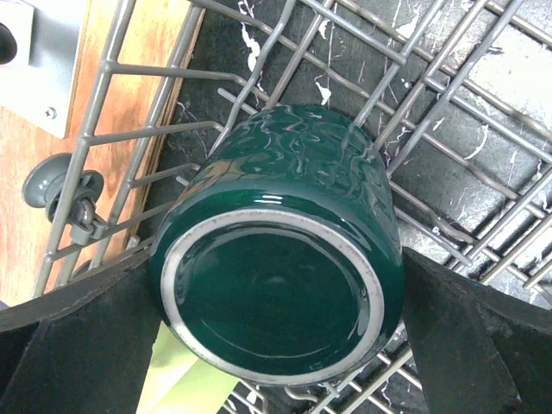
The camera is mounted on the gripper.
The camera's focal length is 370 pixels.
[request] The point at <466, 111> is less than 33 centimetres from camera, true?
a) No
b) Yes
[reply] b
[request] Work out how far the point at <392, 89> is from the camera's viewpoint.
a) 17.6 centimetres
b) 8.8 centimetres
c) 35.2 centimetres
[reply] a
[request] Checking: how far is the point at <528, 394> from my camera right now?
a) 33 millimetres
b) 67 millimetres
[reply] b
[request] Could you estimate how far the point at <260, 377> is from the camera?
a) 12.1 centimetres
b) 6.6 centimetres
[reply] a
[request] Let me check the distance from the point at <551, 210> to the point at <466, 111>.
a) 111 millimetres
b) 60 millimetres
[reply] b
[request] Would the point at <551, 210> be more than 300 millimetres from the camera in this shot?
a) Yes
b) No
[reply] b
